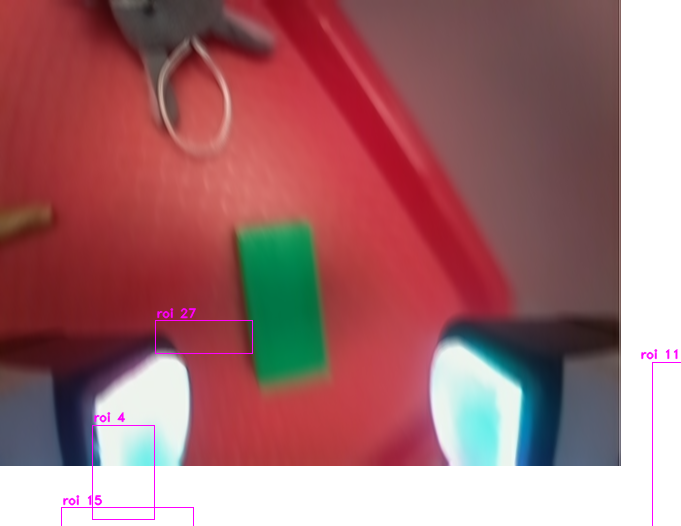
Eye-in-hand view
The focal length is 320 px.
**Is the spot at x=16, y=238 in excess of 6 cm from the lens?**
yes

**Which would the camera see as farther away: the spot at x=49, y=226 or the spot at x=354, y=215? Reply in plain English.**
The spot at x=354, y=215, by depth.

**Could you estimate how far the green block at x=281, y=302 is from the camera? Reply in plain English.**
Approximately 14.3 cm.

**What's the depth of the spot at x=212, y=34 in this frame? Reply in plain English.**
The depth is 13.4 cm.

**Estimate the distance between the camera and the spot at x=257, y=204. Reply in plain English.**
Looks like 14.5 cm.

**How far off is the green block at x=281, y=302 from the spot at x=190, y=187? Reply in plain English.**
I'd say 6.4 cm.

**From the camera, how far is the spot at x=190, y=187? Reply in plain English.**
About 13.7 cm.

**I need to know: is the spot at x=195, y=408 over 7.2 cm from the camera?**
yes

